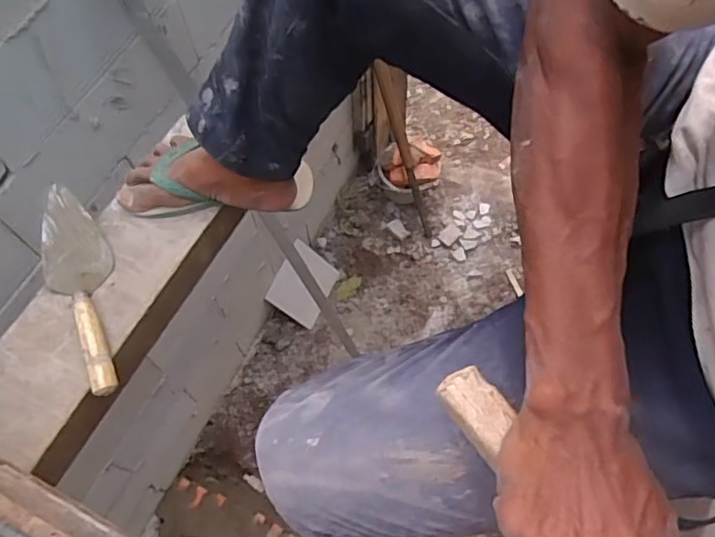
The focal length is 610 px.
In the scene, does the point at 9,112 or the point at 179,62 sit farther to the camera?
the point at 179,62

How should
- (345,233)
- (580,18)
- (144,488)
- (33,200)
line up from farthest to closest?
(345,233) > (144,488) > (33,200) > (580,18)

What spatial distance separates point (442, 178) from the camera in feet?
9.212

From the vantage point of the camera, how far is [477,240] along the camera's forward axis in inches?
108.15

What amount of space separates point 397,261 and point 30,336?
2.062 m

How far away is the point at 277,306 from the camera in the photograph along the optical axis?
8.052 feet

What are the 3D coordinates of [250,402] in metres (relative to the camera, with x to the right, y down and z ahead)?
(-0.431, 0.538, 2.430)

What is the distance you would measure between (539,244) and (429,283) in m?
2.316

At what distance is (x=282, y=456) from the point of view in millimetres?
509

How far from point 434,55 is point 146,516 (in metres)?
2.209

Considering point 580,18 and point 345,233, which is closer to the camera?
point 580,18

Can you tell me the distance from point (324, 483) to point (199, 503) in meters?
1.990

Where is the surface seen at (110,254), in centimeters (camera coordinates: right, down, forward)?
(-32.5, -1.8, 79.2)

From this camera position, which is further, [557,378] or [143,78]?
[143,78]

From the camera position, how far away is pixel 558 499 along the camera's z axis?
13.55 inches

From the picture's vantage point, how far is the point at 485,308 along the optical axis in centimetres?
261.8

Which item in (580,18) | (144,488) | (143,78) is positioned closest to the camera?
(580,18)

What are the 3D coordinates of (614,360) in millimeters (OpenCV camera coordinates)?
(149, 54, 354)

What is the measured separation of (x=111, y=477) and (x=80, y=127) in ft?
3.892

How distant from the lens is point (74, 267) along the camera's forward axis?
31.10 inches

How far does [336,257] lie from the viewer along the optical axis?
8.885 ft

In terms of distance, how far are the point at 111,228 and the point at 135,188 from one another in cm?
6.6

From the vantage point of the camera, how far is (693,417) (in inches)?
16.90
